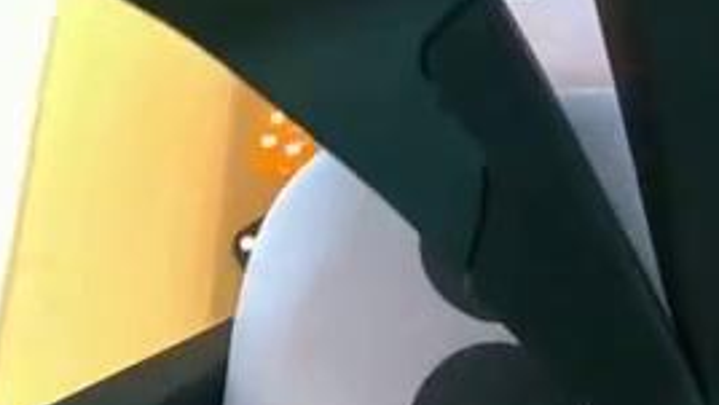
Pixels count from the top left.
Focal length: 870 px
Is the surface at (572, 4) less than 70 mm away from where the picture was taken? Write 1 for yes and 0 for no.
0
Figure out whether the surface at (360, 207) or the surface at (25, 360) is nearer the camera.
The surface at (360, 207), by the look of it.
Give me the range from the camera to the surface at (159, 162). A rough figure will do.
The camera is 232 mm from the surface at (159, 162).
In this photo, does the surface at (280, 282) lie less than 55 mm from the point the shot was taken from? Write 1 for yes and 0 for no.
0
I need to know which is nearer the camera, the surface at (122, 95) or the surface at (653, 223).
The surface at (653, 223).
